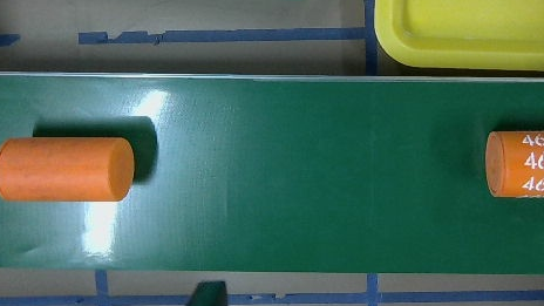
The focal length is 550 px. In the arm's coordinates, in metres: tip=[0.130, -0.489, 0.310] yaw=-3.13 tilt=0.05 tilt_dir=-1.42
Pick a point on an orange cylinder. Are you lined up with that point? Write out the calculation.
Orange cylinder: at (528, 163)
Where the gripper would land: (369, 150)
Error right in the image ≈ 0.108 m
Error up in the image ≈ -0.006 m
Image right, in the arm's axes = (cos(yaw), sin(yaw)) = (cos(-3.13), sin(-3.13)) = (-1.000, -0.012)
Image up, in the arm's axes = (-sin(yaw), cos(yaw)) = (0.012, -1.000)
Move = error right × image right + error up × image up = 0.108 × (-1.000, -0.012) + (-0.006) × (0.012, -1.000) = (-0.108, 0.005) m
Target = tip + move = (0.130, -0.489) + (-0.108, 0.005) = (0.022, -0.484) m
Length of the move = √((-0.108)² + 0.005²) = 0.108 m
Lined up (within 0.02 m)? 0.108 ≥ 0.02, so no
